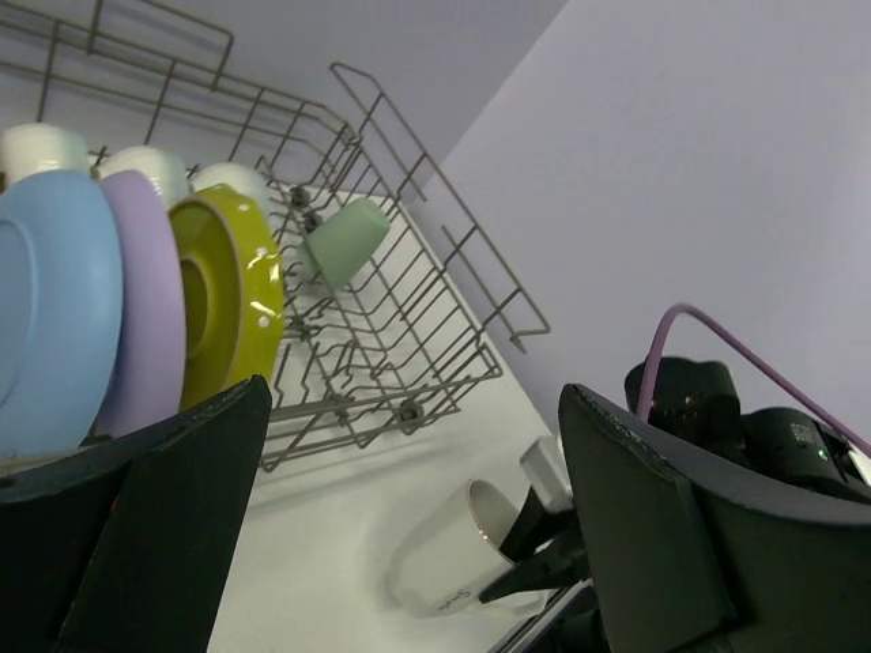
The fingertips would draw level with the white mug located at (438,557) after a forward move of 2 inches.
